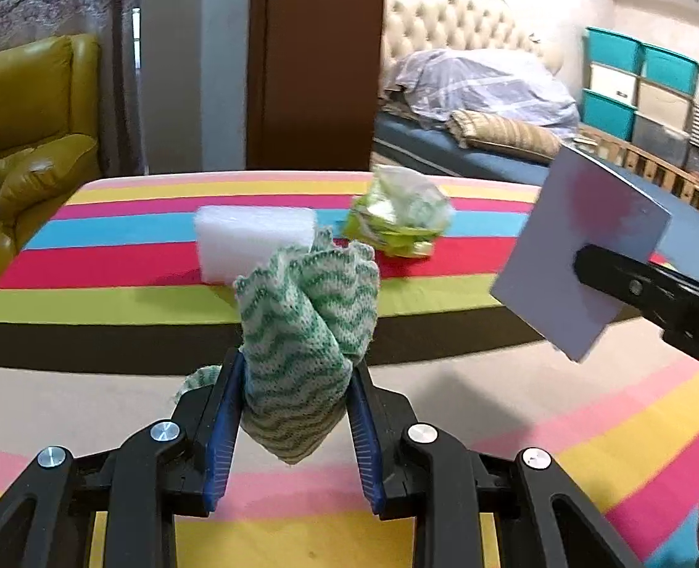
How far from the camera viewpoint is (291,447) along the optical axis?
115 millimetres

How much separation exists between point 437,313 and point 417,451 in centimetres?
19.4

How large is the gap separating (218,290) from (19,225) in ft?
2.552

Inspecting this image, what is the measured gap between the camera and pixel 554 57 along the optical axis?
7.767 feet

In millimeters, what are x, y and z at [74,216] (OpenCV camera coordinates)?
(-297, -72, 331)

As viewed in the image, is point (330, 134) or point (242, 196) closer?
point (242, 196)

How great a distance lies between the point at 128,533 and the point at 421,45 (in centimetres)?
230.9

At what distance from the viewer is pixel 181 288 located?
255mm

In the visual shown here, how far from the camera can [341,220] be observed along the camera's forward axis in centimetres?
37.2

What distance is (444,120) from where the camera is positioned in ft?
5.083

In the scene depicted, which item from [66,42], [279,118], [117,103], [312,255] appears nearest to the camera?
[312,255]

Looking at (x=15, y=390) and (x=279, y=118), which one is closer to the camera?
(x=15, y=390)

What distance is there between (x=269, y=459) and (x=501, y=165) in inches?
51.86

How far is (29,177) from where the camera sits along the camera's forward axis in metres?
0.608

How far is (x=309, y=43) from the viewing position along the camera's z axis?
0.606 metres

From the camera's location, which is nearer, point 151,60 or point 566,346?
point 566,346

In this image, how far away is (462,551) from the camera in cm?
5.2

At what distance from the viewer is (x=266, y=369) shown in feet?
0.310

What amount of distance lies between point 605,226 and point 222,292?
0.240 meters

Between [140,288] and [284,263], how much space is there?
0.206 meters

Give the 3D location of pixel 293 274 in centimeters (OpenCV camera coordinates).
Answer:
(-1.4, -0.2, 9.4)

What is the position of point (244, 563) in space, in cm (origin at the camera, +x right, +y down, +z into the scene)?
(-3.7, 11.2, 11.7)

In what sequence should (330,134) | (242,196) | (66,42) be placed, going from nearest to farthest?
(242,196) → (330,134) → (66,42)
